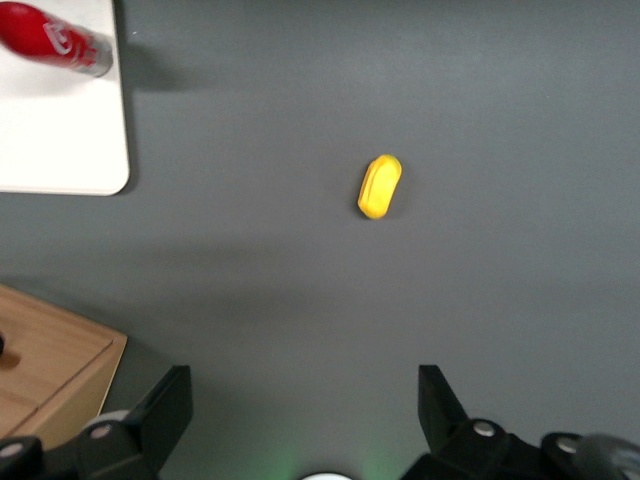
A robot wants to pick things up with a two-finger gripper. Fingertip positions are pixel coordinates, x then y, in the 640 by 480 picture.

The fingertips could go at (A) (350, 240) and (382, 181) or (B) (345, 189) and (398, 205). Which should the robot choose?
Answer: B

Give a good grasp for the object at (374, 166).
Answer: [[355, 177], [397, 192]]

